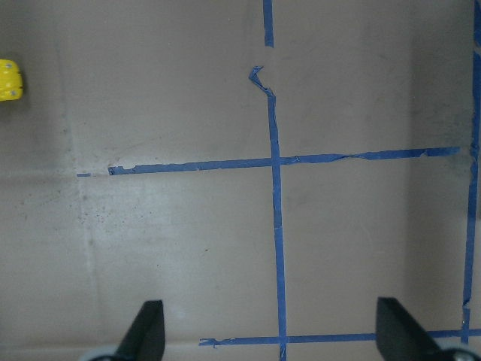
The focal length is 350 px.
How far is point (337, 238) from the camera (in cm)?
44.1
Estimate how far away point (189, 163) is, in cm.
43.3
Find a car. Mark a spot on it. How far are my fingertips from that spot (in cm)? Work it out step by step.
Where the fingertips would meet: pixel (268, 308), depth ~ 16.0 cm
Car: pixel (10, 77), depth ~ 40.6 cm
Forward = object depth - fingertip depth = 40.6 - 16.0 = 24.6 cm
Right of the fingertips ~ -28.6 cm
Down from the fingertips ~ -17.9 cm
Distance = sqrt(forward**2 + right**2 + down**2) = sqrt(24.6**2 + (-28.6)**2 + (-17.9)**2) = 41.8 cm
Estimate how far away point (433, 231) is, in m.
0.435
